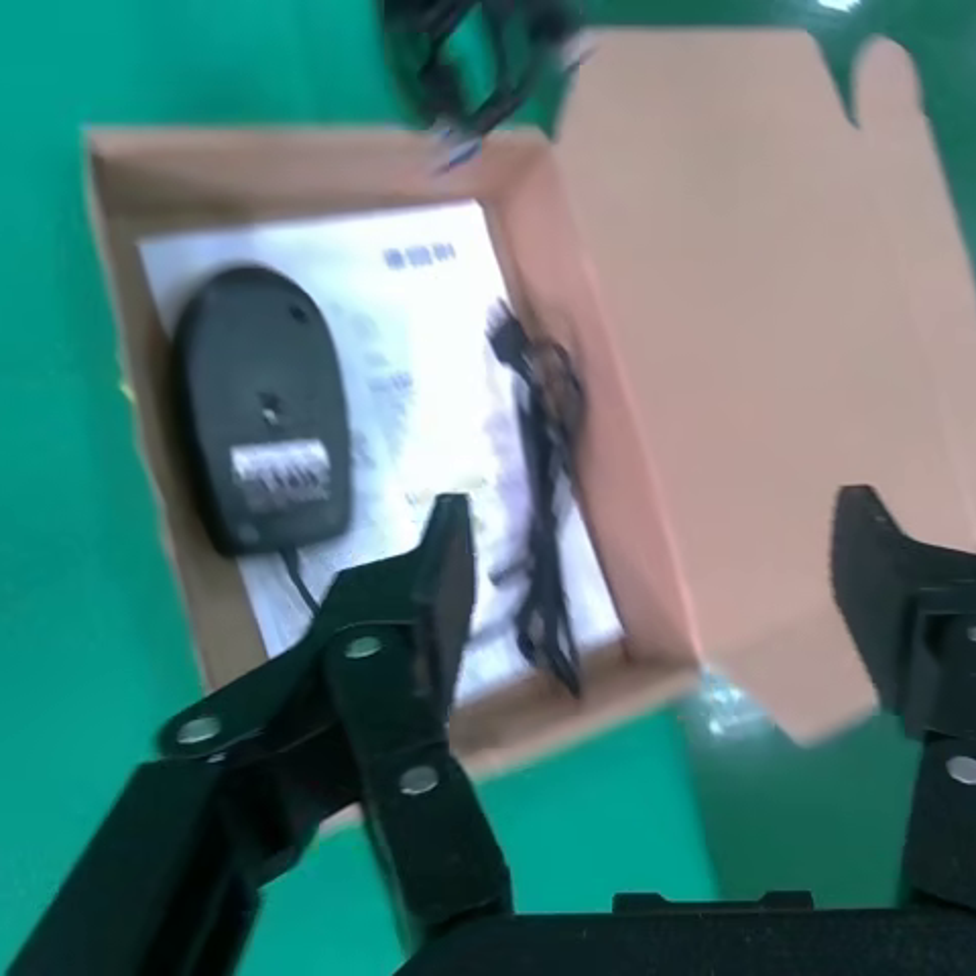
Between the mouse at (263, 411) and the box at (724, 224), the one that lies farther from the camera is the box.
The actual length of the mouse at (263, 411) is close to 10.7 cm.
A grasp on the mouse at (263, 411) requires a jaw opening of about 5.9 cm.
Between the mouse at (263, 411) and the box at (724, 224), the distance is 23.2 cm.
